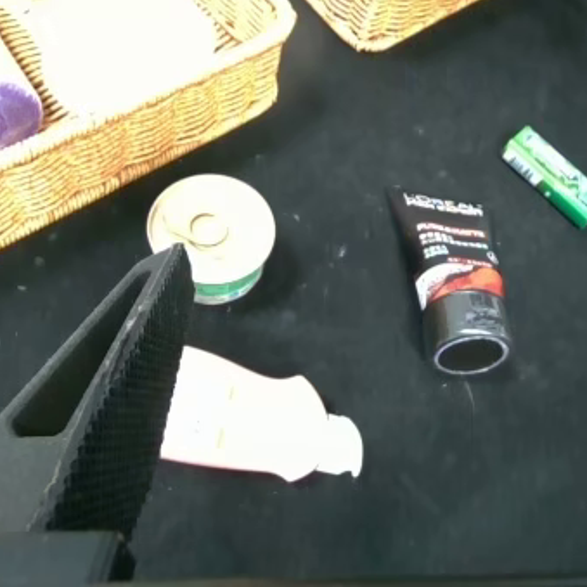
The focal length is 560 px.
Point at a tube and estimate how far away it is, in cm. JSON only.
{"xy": [445, 225], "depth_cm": 34.8}
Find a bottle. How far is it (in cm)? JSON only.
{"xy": [250, 421], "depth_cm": 26.5}
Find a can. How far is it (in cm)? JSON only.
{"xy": [212, 215], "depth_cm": 29.8}
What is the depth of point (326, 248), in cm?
34.8
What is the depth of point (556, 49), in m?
0.484
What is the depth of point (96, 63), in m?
0.332
